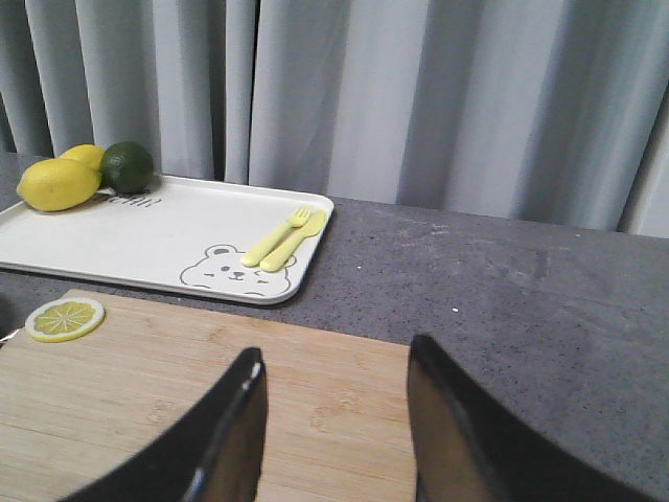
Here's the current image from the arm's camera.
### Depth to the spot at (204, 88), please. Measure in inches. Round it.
~29 in

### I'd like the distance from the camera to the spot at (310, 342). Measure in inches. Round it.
~17 in

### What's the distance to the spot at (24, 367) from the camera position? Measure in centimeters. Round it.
~39 cm

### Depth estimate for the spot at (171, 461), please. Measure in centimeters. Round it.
~7 cm

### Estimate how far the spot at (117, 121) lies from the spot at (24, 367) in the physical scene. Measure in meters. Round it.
~0.50 m

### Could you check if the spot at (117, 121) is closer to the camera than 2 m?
Yes

